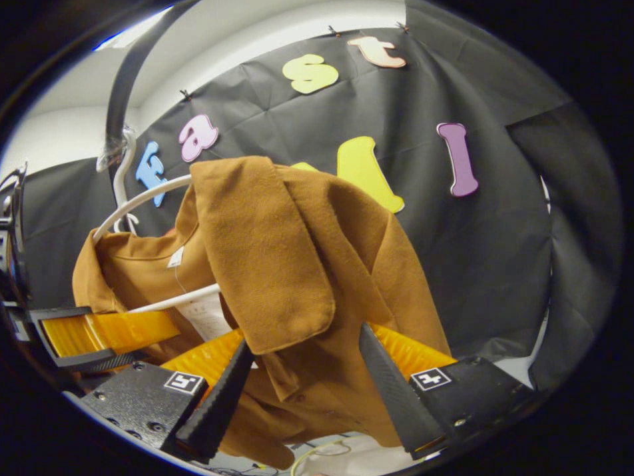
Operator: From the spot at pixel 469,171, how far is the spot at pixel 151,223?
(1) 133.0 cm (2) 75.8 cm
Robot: (1) 133.0 cm
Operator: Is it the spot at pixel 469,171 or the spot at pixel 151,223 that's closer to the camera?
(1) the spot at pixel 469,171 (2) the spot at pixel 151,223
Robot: (1) the spot at pixel 469,171
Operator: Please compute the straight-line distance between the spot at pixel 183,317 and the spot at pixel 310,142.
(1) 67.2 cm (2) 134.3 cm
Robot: (1) 67.2 cm
